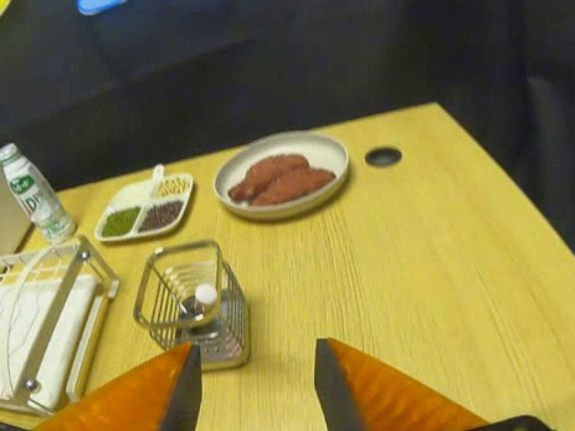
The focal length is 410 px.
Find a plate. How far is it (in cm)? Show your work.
Pixel: (317, 145)
Endpoints: (217, 197), (348, 154)
Size in the image = √((348 - 217)² + (197 - 154)²) = 138 px
Physical size ≈ 20.7 cm
Distance from the camera = focal length × physical size / size in the image = 410 × 20.7 / 138 = 61.5 cm
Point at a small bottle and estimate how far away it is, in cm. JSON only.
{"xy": [35, 195], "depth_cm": 58.5}
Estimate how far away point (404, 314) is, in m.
0.337
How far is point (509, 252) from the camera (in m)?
0.353
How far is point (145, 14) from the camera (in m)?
0.671
